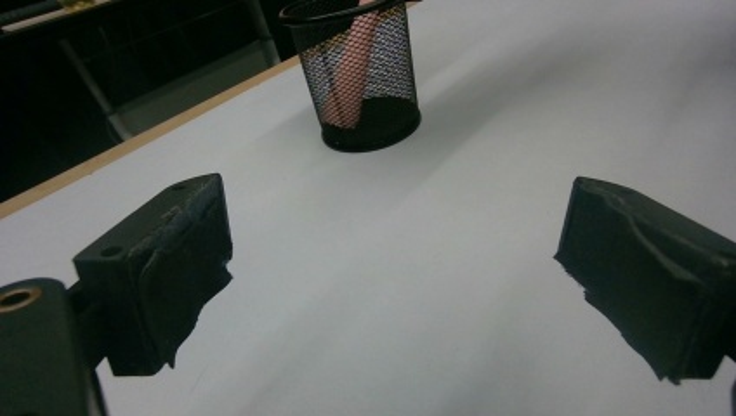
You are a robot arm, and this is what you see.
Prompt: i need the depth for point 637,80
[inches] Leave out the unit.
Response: 11.5

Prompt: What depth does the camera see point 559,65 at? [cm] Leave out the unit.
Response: 33.8

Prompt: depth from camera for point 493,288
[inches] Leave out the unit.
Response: 6.8

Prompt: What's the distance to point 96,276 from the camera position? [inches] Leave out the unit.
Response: 2.5

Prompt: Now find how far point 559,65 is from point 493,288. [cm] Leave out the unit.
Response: 26.1

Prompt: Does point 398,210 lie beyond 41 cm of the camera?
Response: No.

